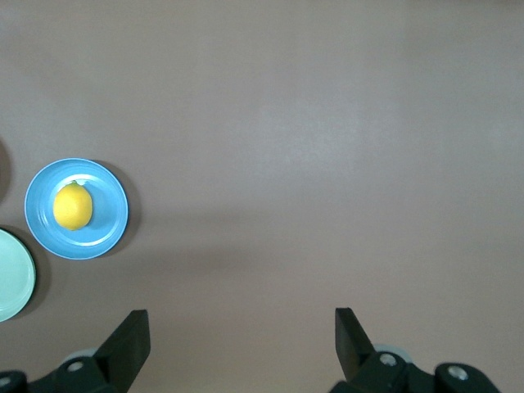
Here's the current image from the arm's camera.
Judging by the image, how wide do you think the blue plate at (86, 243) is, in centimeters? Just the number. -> 19.6
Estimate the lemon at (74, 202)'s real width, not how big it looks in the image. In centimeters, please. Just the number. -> 7.4
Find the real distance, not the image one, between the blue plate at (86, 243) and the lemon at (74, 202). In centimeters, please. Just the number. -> 9.9
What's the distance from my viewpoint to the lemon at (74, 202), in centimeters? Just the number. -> 56.7
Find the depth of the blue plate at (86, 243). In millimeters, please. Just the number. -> 622
